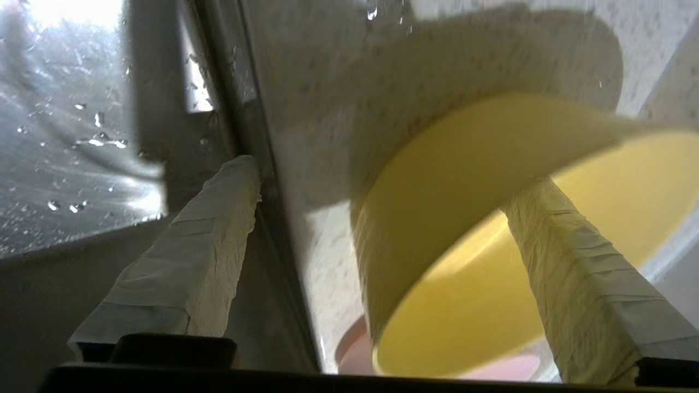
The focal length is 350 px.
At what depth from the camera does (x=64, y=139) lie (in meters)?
0.283

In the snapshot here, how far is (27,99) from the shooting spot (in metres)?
0.254

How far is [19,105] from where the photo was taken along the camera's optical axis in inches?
10.32

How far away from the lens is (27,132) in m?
0.276

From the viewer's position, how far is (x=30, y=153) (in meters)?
0.288

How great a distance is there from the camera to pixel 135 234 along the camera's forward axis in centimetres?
32.2

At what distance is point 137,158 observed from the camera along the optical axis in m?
0.308

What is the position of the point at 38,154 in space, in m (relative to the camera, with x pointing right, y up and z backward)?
(-0.257, 0.036, -0.289)

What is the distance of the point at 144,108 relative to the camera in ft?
0.936

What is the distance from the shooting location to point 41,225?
31.7 centimetres

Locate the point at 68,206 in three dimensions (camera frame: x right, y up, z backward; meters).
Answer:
(-0.254, -0.008, -0.315)
